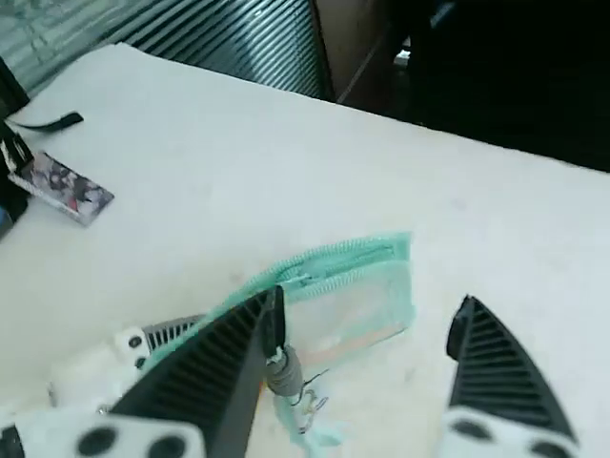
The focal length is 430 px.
What's the overall length of the small printed card located at (62, 186)? Give it in cm.
9.6 centimetres.
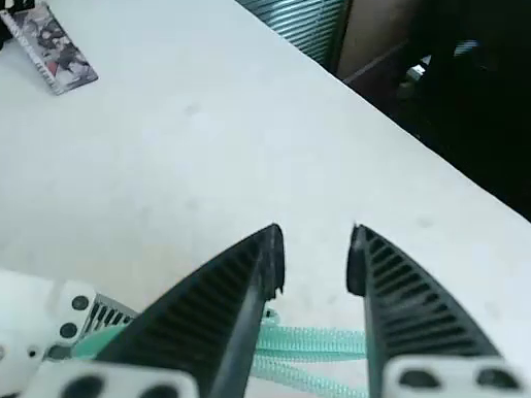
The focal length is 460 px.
What's the overall length of the printed card located at (56, 48)? Give it in cm.
9.6 centimetres.
